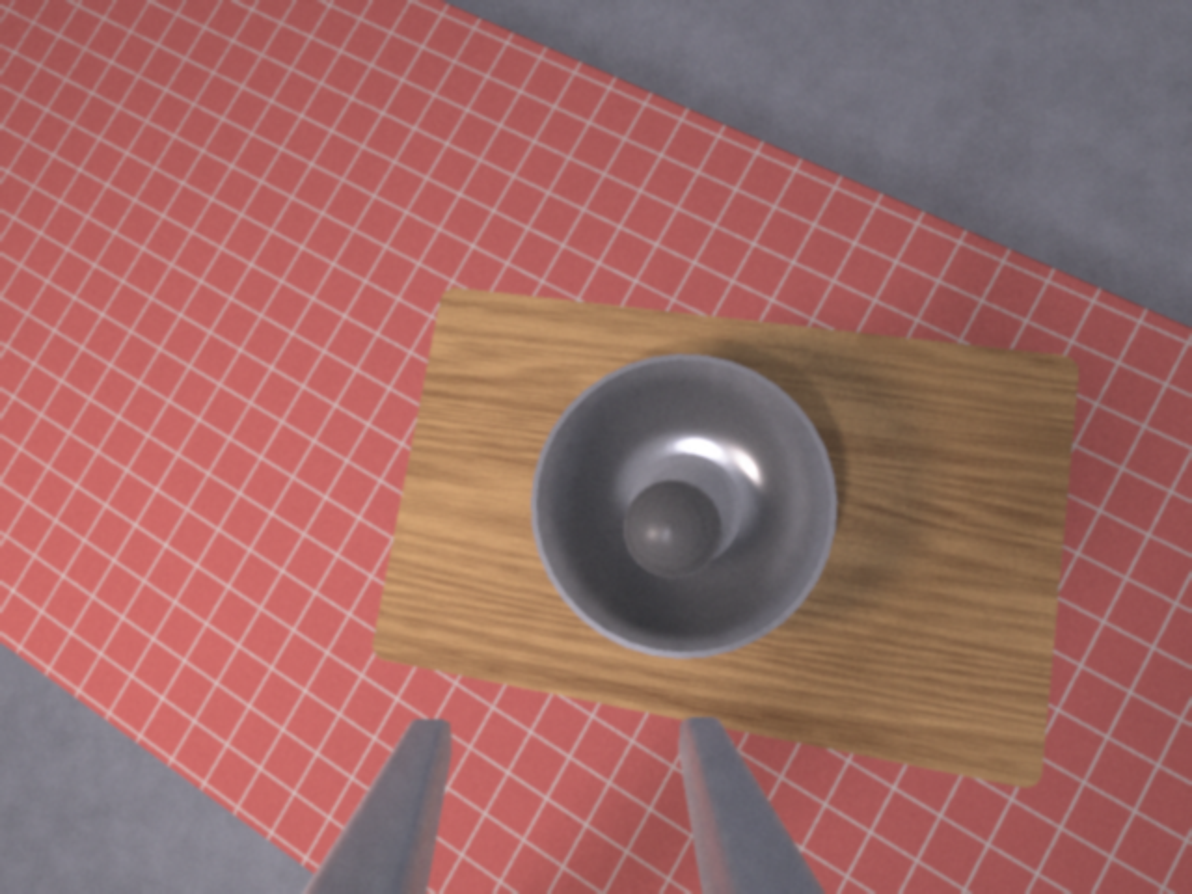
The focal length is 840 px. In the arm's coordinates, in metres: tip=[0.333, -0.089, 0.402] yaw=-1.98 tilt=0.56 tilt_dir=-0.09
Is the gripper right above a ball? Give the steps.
Ball: at (673, 528)
Spot straight below the gripper: (684, 625)
Offset right in the image ≈ -0.003 m
Offset up in the image ≈ 0.050 m
Image right, in the arm's axes = (cos(yaw), sin(yaw)) = (cos(-1.98), sin(-1.98)) = (-0.398, -0.917)
Image up, in the arm's axes = (-sin(yaw), cos(yaw)) = (0.917, -0.398)
Move = offset right × image right + offset up × image up = -0.003 × (-0.398, -0.917) + 0.050 × (0.917, -0.398) = (0.047, -0.017) m
Goal = tip + move = (0.333, -0.089) + (0.047, -0.017) = (0.380, -0.106) m
Distance to move = √(0.047² + (-0.017)²) = 0.050 m
Lined up (within 0.02 m)? 0.050 ≥ 0.02, so no
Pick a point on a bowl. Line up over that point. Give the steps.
Bowl: at (706, 447)
Spot straight below the gripper: (684, 625)
Offset right in the image ≈ 0.012 m
Offset up in the image ≈ 0.098 m
Image right, in the arm's axes = (cos(yaw), sin(yaw)) = (cos(-1.98), sin(-1.98)) = (-0.398, -0.917)
Image up, in the arm's axes = (-sin(yaw), cos(yaw)) = (0.917, -0.398)
Move = offset right × image right + offset up × image up = 0.012 × (-0.398, -0.917) + 0.098 × (0.917, -0.398) = (0.085, -0.050) m
Goal = tip + move = (0.333, -0.089) + (0.085, -0.050) = (0.418, -0.139) m
Distance to move = √(0.085² + (-0.050)²) = 0.099 m
Lined up before moving (within 0.02 m)? 0.099 ≥ 0.02, so no
